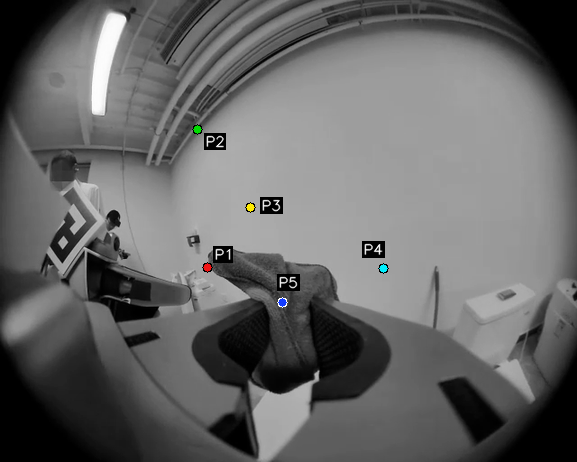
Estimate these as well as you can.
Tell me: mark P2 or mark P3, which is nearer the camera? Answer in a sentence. Comparing how far mark P2 and mark P3 are from the camera, the nearer is mark P3.
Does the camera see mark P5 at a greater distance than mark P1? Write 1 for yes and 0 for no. 0
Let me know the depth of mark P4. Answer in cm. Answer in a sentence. The range from the camera to mark P4 is 62.3 cm.
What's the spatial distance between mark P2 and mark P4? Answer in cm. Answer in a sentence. The actual distance between mark P2 and mark P4 is close to 256.3 cm.
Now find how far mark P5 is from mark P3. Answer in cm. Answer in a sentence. As the crow flies, mark P3 to mark P5 is 100.6 cm.
